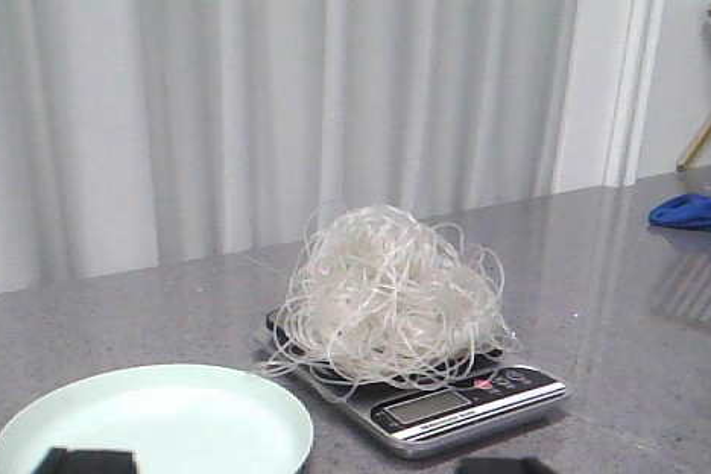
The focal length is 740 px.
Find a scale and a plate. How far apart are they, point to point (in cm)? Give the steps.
Scale: pixel (417, 424), depth ≈ 45.3 cm
Plate: pixel (218, 436), depth ≈ 47.1 cm
Offset in the image plane ≈ 12.3 cm
Depth offset = 47.1 − 45.3 = 1.8 cm
Distance = √(offset in the image plane² + depth offset²) = √(12.3² + 1.8²) = 12.4 cm
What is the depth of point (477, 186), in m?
1.046
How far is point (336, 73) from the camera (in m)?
0.869
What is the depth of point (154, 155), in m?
0.806
